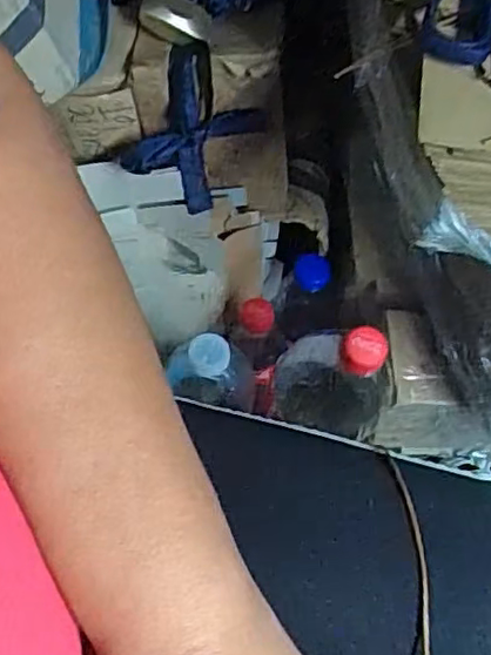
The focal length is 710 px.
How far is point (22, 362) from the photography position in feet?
0.725

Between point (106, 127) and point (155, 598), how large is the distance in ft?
1.327

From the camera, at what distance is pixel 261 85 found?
1.679 feet

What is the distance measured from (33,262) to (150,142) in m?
0.321

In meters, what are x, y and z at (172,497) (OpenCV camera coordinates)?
(-0.024, 0.055, 0.229)

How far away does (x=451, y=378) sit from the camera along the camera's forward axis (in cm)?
57.7

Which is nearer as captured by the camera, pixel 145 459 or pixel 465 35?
pixel 145 459

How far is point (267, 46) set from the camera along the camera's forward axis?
0.492 meters

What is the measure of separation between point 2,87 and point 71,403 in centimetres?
11.2

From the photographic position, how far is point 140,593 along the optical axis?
0.218 metres

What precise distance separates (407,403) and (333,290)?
0.446 feet

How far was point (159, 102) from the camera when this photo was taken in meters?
0.523

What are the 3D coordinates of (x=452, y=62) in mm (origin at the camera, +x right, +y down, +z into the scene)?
(106, -136, 375)

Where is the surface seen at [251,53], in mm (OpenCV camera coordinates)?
(4, -189, 498)

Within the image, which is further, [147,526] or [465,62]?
[465,62]

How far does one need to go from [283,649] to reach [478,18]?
0.328m

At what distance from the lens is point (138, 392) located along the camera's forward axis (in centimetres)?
23.8

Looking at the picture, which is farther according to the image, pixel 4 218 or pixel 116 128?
pixel 116 128

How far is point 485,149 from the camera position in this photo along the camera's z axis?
1.169 feet

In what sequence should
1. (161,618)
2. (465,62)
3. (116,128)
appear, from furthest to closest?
(116,128), (465,62), (161,618)

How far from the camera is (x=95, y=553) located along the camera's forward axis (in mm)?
218

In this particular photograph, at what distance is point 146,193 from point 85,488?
0.380 meters

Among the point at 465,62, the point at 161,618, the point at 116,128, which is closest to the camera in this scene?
the point at 161,618
